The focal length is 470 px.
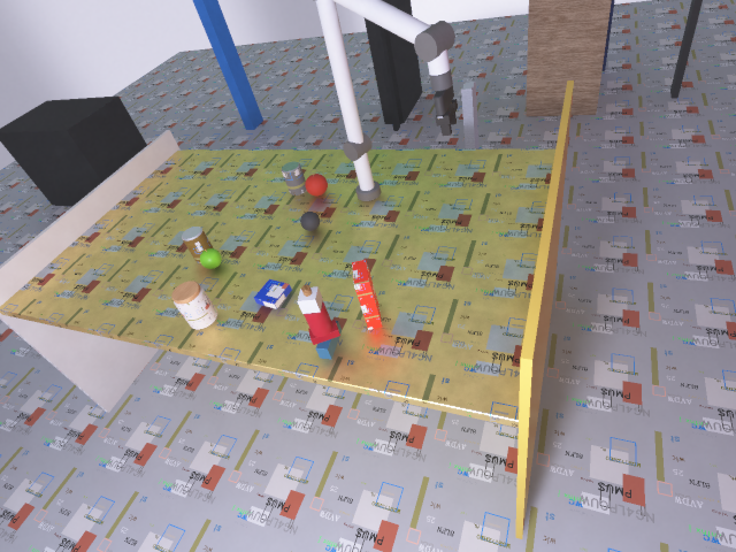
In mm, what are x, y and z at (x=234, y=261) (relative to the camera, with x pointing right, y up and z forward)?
(-454, 49, 1579)

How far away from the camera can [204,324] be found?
1.359 meters

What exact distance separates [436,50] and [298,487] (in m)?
1.494

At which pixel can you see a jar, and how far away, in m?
(194, 305), 1.308 m

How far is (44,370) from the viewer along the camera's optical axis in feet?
7.961

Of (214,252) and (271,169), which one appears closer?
(214,252)

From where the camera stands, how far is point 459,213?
1514mm

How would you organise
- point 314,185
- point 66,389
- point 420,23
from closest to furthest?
point 420,23 → point 314,185 → point 66,389

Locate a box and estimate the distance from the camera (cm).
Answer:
(366, 294), 114.9 cm

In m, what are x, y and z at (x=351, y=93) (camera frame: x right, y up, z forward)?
(-0.051, 0.556, 1.421)

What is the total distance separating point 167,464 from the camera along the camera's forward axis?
188.2 centimetres

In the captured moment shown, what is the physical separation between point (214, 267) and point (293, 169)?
1.534 feet

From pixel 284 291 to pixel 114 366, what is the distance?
124.0 cm

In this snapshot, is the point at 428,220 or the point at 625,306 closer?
the point at 428,220

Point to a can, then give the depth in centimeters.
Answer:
(196, 242), 154.5 centimeters

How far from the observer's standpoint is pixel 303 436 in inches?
72.63

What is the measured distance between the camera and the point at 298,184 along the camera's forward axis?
1.763 metres

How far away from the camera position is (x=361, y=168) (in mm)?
1595

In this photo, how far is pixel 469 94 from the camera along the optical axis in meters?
2.347

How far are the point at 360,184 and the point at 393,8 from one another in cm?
61.9
